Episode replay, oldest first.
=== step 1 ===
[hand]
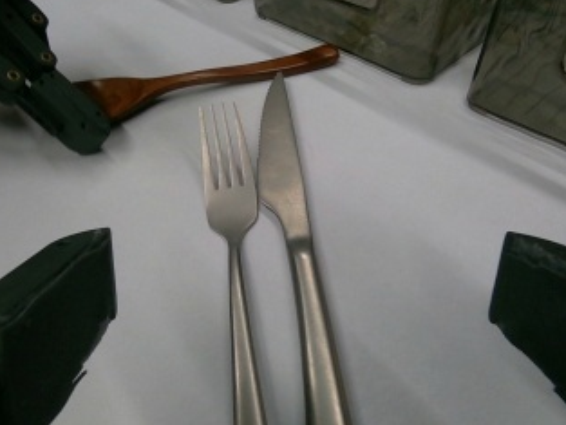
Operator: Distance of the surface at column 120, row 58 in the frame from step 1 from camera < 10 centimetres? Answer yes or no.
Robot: No.
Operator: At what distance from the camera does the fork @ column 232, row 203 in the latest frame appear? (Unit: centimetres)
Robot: 17.6
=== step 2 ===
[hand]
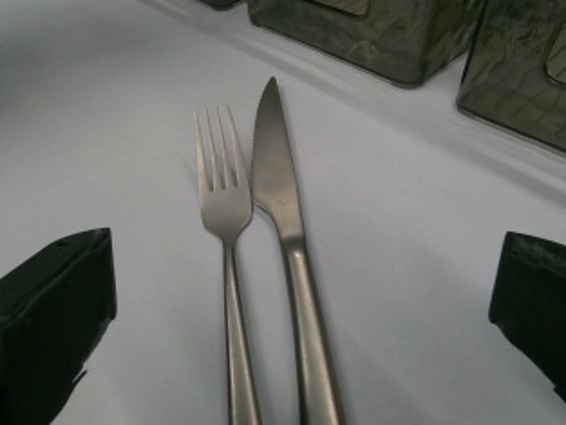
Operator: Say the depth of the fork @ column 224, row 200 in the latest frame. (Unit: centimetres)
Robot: 18.1
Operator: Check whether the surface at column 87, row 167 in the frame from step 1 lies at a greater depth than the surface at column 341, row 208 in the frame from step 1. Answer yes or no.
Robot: Yes.
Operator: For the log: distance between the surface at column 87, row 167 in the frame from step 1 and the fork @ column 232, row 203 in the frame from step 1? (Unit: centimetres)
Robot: 8.9
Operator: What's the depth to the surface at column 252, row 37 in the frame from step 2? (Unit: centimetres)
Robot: 27.9
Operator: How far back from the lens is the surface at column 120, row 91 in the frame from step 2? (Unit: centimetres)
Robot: 25.3
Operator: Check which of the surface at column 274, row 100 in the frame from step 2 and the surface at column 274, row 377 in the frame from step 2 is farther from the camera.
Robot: surface at column 274, row 100 in the frame from step 2
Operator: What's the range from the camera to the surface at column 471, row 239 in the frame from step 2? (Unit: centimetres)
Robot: 15.6
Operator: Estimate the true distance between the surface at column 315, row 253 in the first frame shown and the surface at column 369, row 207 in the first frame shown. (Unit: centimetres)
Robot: 3.3
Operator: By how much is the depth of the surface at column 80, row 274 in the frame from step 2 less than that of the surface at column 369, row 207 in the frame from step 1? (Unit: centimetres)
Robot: 10.0
